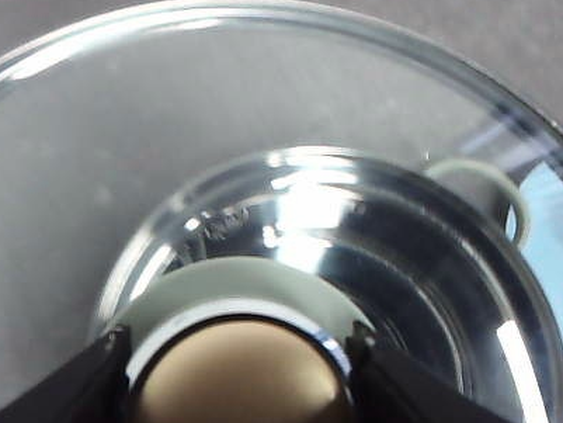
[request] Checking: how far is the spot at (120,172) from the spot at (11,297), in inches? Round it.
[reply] 5 inches.
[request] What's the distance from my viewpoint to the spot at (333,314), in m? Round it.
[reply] 0.12 meters.
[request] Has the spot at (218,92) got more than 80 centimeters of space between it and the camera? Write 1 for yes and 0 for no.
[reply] 0
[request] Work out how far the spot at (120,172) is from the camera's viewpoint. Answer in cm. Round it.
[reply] 52 centimeters.
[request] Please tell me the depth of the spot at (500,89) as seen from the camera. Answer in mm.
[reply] 175 millimeters.
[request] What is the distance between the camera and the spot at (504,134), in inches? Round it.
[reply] 7 inches.
